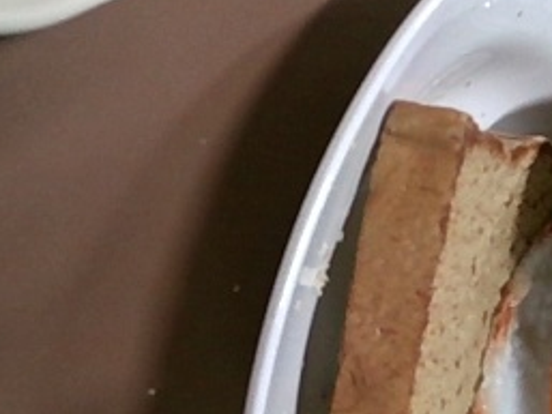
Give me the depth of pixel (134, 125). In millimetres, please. approx. 150 millimetres
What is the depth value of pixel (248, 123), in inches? approx. 6.7 inches
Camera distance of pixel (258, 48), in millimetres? approx. 168 millimetres
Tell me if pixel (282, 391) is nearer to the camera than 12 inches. yes
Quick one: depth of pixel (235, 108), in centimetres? approx. 16.7 centimetres
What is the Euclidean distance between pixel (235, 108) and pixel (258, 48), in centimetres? approx. 1.3 centimetres
